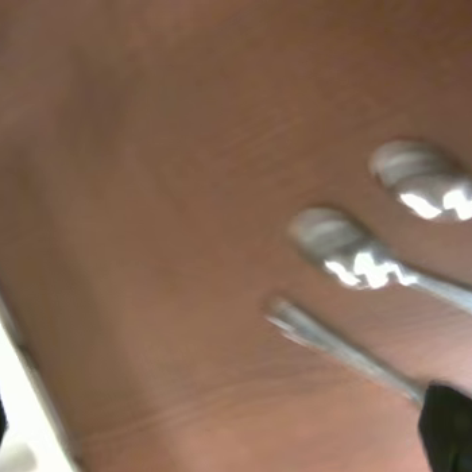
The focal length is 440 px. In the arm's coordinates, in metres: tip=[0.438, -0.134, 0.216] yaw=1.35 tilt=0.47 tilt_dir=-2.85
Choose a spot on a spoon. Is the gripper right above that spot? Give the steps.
Spoon: pixel (339, 247)
Going straight down, the gripper lands at: (285, 284)
Offset right in the picture ≈ 0.037 m
Offset up in the picture ≈ 0.027 m
Picture right, in the arm's axes = (cos(yaw), sin(yaw)) = (cos(1.35), sin(1.35)) = (0.219, 0.976)
Picture up, in the arm's axes = (-sin(yaw), cos(yaw)) = (-0.976, 0.219)
Move = offset right × picture right + offset up × picture up = 0.037 × (0.219, 0.976) + 0.027 × (-0.976, 0.219) = (-0.018, 0.042) m
New position = tip + move = (0.438, -0.134) + (-0.018, 0.042) = (0.420, -0.092) m
Distance to move = √((-0.018)² + 0.042²) = 0.046 m
Lined up (within 0.02 m)? 0.046 ≥ 0.02, so no
